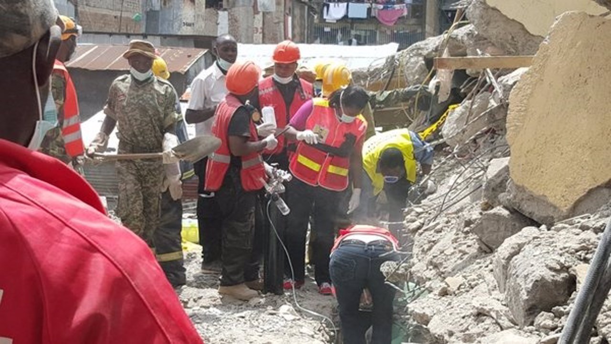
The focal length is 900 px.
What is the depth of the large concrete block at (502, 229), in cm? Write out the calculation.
Edge pixels: (480, 244), (525, 216)
Real span ≈ 30.3 cm
Span in the image = √((525 - 480)² + (244 - 216)²) = 53 px
Distance from the camera = focal length × real span / span in the image = 900 × 30.3 / 53 = 514.5 cm
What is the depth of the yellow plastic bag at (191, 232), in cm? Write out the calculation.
Edge pixels: (190, 218), (190, 242)
Real span ≈ 22.7 cm
Span in the image = 242 - 218 = 24 px
Distance from the camera = focal length × real span / span in the image = 900 × 22.7 / 24 = 851.2 cm
